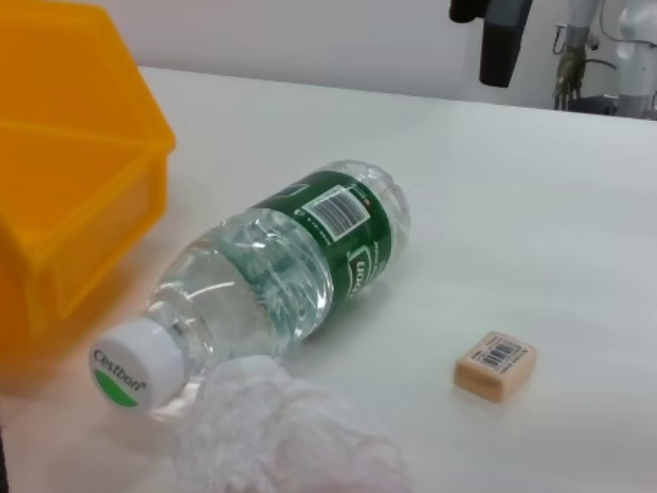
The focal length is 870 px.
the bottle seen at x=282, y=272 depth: 345mm
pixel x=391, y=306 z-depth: 417mm
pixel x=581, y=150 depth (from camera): 626mm
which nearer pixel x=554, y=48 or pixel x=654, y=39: pixel x=654, y=39
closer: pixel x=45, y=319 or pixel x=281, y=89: pixel x=45, y=319
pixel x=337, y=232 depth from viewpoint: 370mm
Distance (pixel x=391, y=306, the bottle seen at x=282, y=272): 89mm
